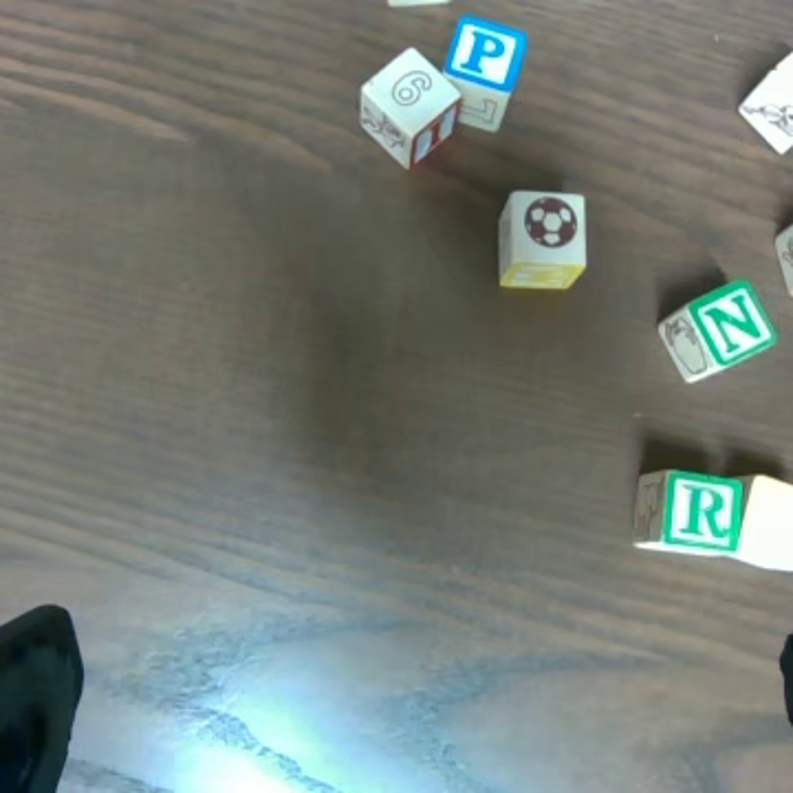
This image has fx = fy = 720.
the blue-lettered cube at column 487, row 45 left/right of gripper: right
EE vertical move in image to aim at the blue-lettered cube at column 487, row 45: up
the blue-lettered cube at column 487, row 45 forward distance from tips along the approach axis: 10.2 inches
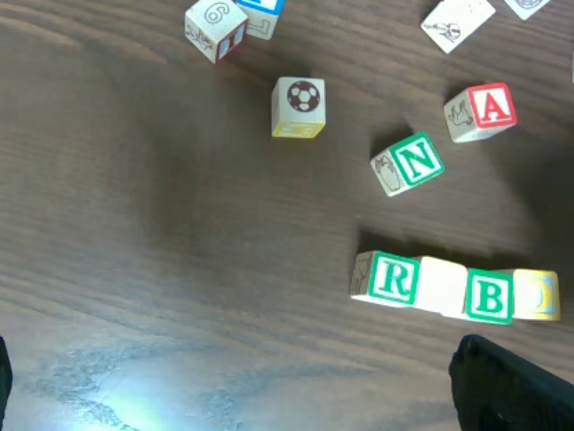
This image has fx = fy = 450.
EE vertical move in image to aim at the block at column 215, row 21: up
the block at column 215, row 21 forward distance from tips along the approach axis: 9.5 inches
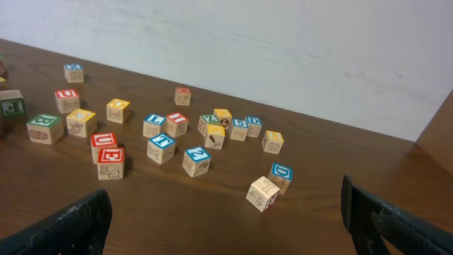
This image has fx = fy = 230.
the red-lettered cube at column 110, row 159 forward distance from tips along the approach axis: 6.9 inches
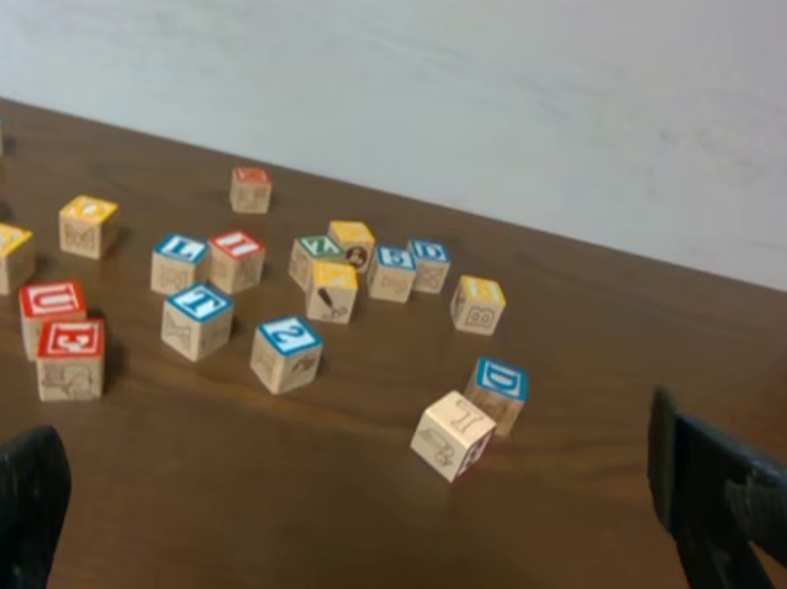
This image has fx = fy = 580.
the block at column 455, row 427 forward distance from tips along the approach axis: 6.8 inches
